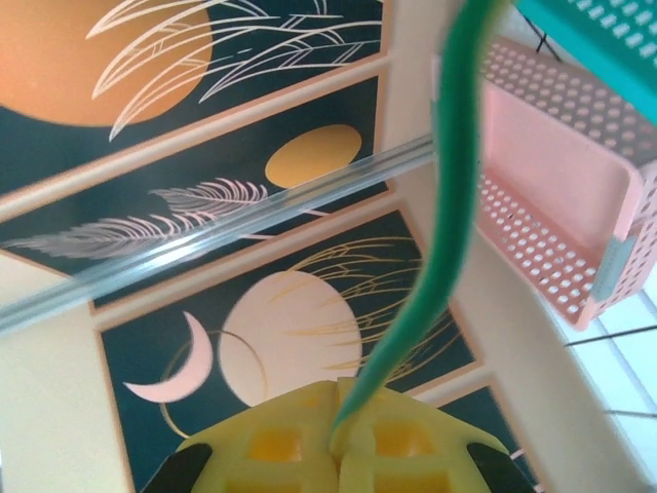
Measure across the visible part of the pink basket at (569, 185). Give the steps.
Real size ≈ 24.8 cm
Edge pixels: (564, 317), (572, 66)
Apparent size = sqrt((572 - 564)^2 + (317 - 66)^2) = 251 px
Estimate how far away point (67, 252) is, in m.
0.670
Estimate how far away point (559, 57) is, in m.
0.397
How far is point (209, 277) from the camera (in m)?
0.768
